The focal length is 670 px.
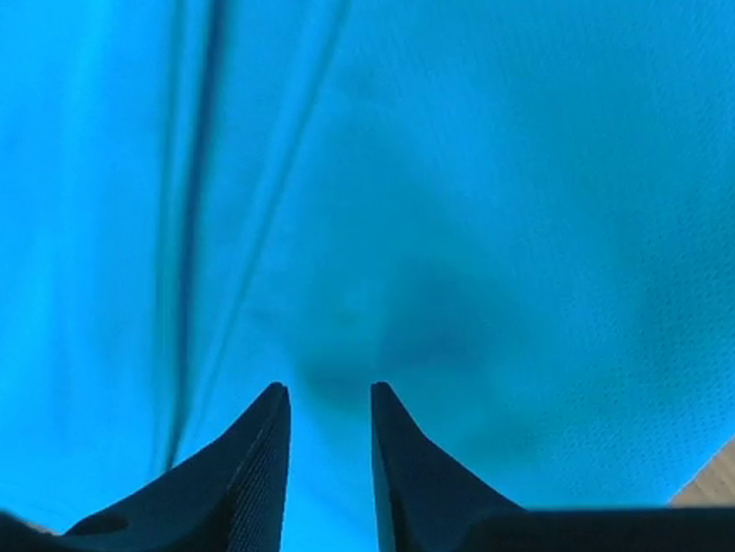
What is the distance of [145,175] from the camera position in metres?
0.146

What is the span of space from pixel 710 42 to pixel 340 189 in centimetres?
7.1

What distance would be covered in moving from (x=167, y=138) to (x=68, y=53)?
0.026 metres

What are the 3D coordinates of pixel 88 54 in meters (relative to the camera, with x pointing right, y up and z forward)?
(-0.057, 0.045, 0.135)

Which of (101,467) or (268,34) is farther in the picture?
(101,467)

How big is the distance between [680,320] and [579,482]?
0.052 metres

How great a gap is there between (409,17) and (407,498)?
8.3 cm

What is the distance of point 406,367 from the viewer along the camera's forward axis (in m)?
0.159

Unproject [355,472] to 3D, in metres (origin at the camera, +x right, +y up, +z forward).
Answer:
(-0.003, -0.054, 0.180)

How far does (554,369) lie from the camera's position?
15.0 cm

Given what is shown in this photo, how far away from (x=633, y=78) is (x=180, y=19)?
83 millimetres

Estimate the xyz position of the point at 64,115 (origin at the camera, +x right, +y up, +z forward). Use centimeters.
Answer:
(-6.6, 3.5, 14.4)

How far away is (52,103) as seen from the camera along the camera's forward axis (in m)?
0.143

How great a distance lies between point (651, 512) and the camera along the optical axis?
0.113 ft

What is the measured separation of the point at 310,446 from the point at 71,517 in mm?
102

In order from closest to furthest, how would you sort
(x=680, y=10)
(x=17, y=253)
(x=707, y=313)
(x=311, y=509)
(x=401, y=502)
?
(x=401, y=502)
(x=680, y=10)
(x=707, y=313)
(x=17, y=253)
(x=311, y=509)

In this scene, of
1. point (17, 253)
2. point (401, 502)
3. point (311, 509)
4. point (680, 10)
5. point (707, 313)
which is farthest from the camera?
point (311, 509)

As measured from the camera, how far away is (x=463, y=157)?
0.429 feet

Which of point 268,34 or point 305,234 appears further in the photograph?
point 305,234

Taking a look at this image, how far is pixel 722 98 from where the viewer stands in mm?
116

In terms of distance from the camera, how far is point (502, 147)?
5.05 inches

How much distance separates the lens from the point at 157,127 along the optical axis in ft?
0.457

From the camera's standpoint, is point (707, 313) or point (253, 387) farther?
point (253, 387)
